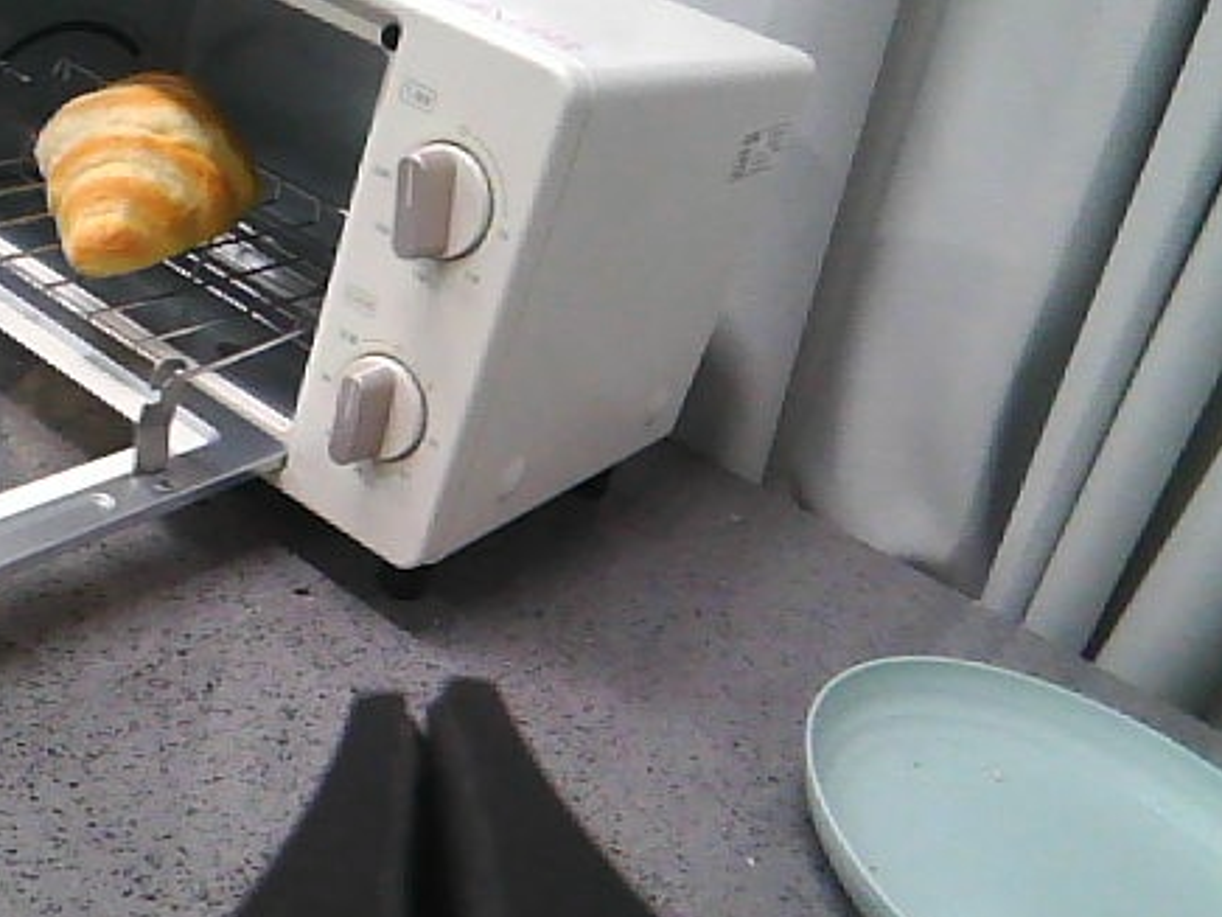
To push the pale green plate at pixel (x=1108, y=907) off the nearer of the photo's left and right edges, which side of it do I poke, right or left?
A: right B: left
B
Imagine arms parked at each side of the frame. Which arm, left or right, would need to stretch less to reach the pale green plate at pixel (x=1108, y=907)?
A: left B: right
B
